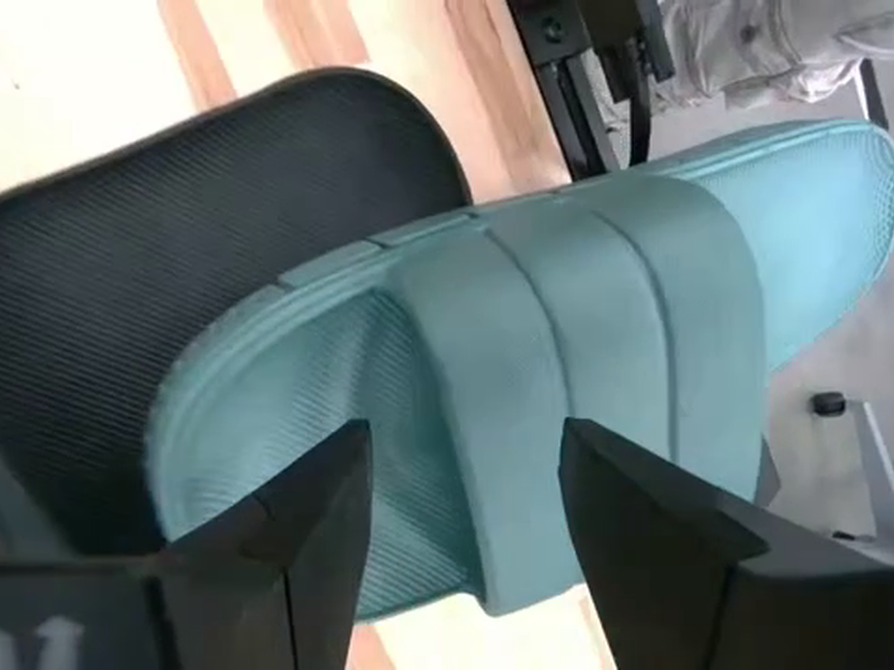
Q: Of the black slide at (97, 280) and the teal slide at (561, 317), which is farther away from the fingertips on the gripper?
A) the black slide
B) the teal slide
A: A)
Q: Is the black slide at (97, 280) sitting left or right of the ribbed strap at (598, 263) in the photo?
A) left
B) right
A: A)
